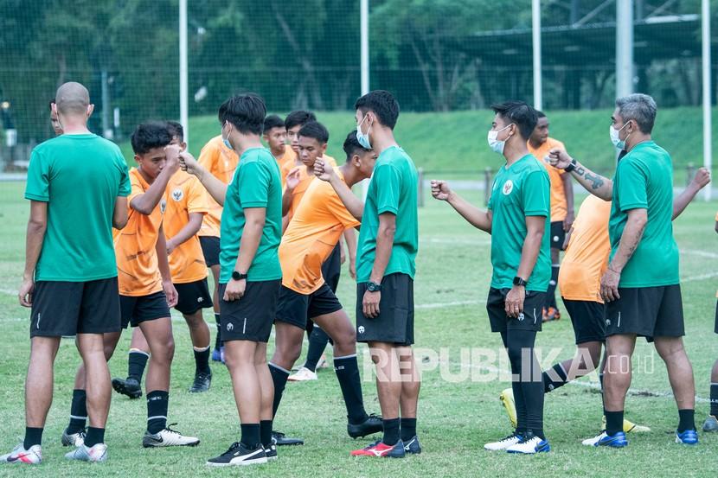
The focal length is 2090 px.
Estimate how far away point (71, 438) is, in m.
12.672
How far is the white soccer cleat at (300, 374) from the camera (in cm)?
1682.8
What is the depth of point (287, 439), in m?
12.781
